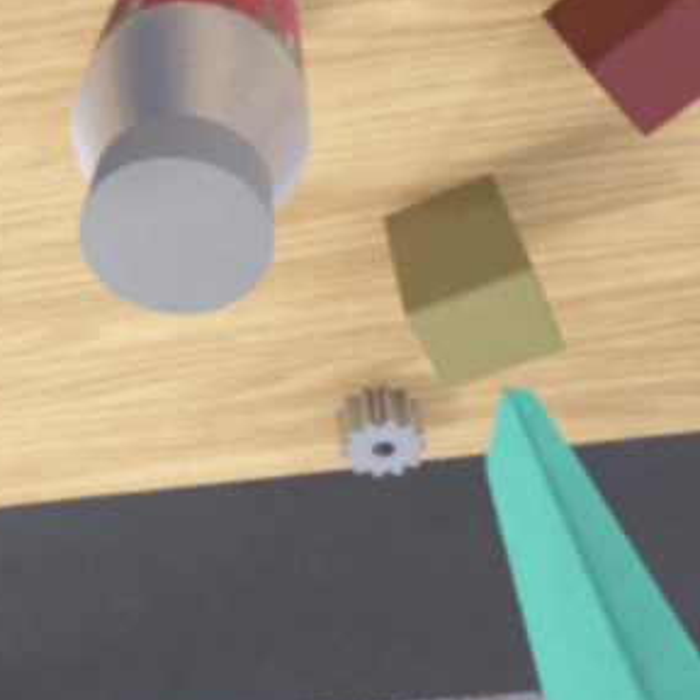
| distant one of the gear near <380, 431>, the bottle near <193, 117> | gear |
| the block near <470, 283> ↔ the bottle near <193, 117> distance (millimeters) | 109 |
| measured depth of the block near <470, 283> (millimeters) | 205 |
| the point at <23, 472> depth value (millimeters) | 315 |
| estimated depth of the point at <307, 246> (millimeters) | 246 |
